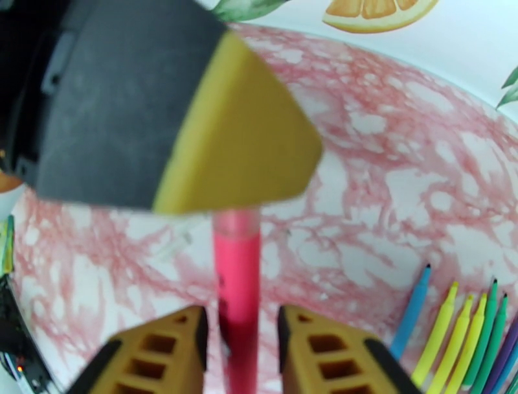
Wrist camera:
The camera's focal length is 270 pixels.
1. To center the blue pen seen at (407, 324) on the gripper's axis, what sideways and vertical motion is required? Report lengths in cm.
14.4 to the right and 10.8 down
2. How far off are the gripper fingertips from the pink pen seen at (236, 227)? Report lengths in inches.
1.6
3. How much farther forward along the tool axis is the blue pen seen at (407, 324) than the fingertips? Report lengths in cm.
4.7
